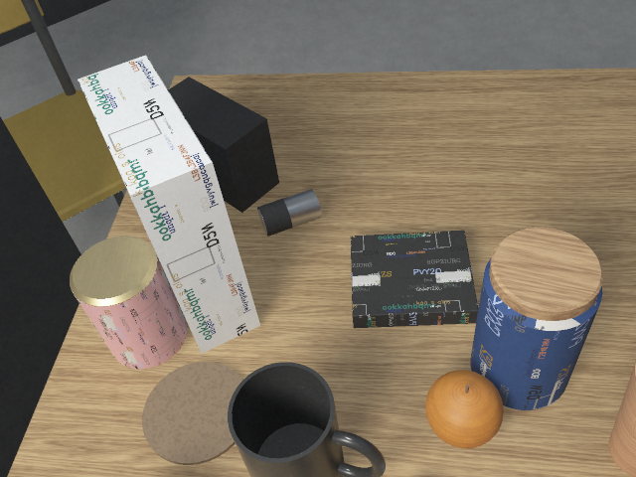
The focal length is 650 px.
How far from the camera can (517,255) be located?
0.461 m

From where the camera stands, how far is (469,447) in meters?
0.501

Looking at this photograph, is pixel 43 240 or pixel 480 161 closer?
pixel 480 161

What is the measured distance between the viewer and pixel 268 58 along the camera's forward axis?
8.211ft

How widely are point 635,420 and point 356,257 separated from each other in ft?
0.927

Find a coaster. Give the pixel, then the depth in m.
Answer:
[191,413], 0.561 m

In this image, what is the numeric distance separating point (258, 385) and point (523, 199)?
369mm

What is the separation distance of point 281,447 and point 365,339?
12.6 centimetres

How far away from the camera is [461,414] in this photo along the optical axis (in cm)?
48.7

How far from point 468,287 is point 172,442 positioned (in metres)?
0.295

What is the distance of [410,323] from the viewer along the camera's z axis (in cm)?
59.8

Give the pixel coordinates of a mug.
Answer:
(292,424)

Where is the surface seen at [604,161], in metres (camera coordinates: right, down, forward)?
(0.317, -0.085, 0.717)

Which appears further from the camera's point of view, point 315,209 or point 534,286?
point 315,209

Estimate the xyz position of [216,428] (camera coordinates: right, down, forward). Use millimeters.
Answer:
(-86, 161, 550)

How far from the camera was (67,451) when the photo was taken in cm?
55.4

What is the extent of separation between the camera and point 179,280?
52.4cm

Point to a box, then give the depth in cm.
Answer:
[174,198], 46.5 cm

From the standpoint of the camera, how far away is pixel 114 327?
1.777 feet

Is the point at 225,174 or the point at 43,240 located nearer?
the point at 225,174
